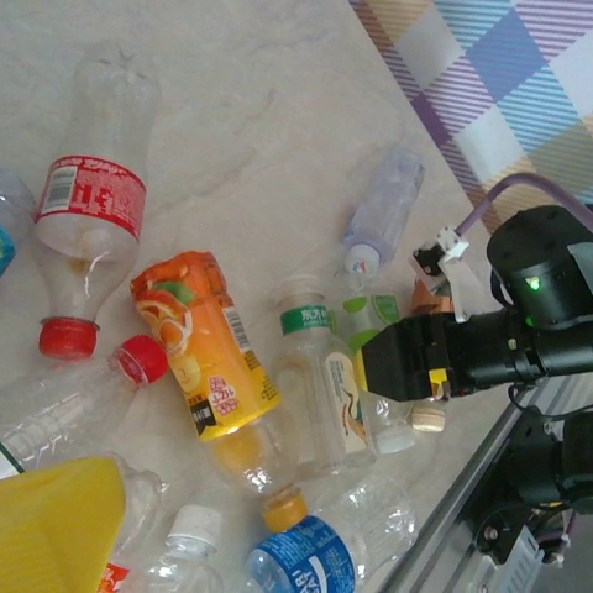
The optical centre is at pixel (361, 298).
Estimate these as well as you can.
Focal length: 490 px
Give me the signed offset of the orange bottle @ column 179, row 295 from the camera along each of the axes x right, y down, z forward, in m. (-0.121, -0.002, 0.324)
